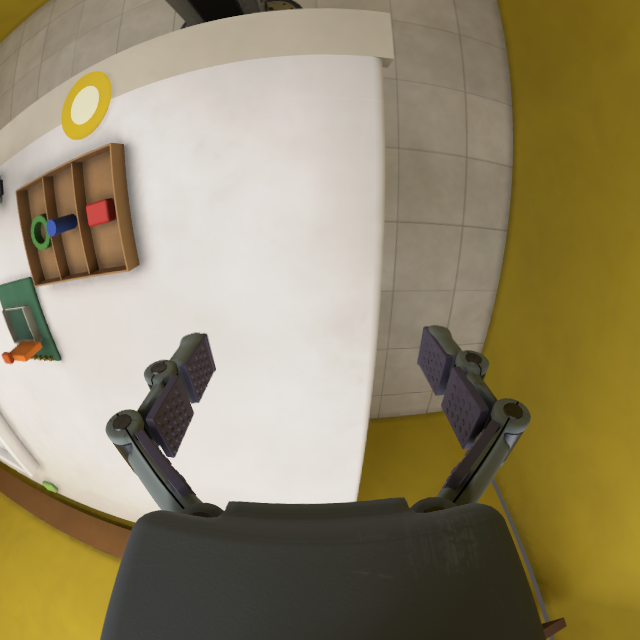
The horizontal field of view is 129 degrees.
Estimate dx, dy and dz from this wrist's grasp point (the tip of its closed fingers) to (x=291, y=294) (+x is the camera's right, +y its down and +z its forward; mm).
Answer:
(-32, -45, 200)

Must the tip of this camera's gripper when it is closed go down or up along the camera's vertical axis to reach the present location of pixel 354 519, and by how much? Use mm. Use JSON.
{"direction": "down", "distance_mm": 24}

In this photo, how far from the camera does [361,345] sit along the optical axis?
1.228 feet

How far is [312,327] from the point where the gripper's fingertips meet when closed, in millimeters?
221

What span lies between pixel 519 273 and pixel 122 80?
1.381 m

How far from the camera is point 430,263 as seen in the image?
44.98 inches

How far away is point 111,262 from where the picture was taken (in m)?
0.305

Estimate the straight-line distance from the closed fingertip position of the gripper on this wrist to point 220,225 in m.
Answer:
0.228

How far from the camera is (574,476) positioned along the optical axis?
1.972ft

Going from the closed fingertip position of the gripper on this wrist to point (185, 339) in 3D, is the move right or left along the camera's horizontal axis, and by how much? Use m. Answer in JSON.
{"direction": "left", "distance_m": 0.062}

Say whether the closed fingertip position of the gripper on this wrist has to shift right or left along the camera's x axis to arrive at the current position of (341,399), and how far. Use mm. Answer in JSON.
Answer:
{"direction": "right", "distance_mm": 35}

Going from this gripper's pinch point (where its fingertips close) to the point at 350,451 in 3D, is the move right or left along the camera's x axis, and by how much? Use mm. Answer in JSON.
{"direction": "right", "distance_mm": 58}

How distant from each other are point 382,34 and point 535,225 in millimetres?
1041

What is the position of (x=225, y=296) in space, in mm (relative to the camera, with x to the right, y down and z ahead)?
(-117, -29, 338)

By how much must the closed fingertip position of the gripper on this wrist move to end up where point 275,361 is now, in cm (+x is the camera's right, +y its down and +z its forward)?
(-5.9, 4.3, 24.4)

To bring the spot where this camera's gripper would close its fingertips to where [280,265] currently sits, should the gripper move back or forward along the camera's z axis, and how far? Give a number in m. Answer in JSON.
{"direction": "forward", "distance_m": 0.183}

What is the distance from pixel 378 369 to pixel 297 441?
0.985 metres

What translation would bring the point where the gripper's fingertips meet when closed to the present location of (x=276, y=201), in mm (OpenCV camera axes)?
(-45, -143, 149)

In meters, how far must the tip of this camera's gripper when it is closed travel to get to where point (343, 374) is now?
0.267

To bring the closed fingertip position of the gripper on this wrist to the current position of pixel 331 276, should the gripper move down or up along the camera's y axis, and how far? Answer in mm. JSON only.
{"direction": "up", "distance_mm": 65}
